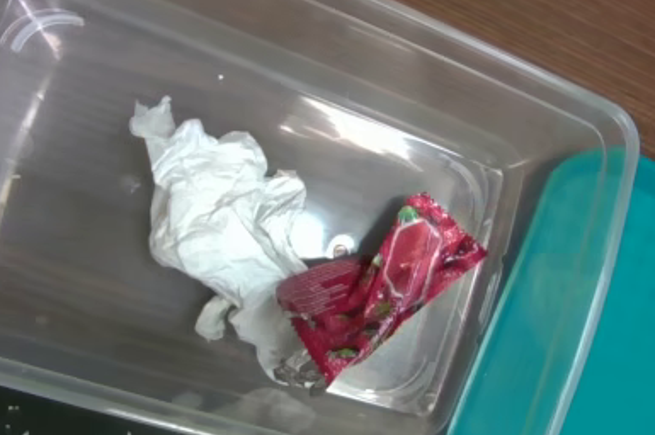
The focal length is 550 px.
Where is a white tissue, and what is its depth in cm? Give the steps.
Position in the image: (223, 209)
Opposite edges: (150, 248), (291, 226)
Apparent span = sqrt((291 - 150)^2 + (248 - 226)^2) = 143 px
Actual span: about 7.1 cm
Depth = focal length * actual span / apparent span = 550 * 7.1 / 143 = 27.3 cm
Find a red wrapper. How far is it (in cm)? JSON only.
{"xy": [353, 298], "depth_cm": 28.8}
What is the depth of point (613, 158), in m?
0.246
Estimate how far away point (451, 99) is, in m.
0.292
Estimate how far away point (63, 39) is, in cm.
28.7
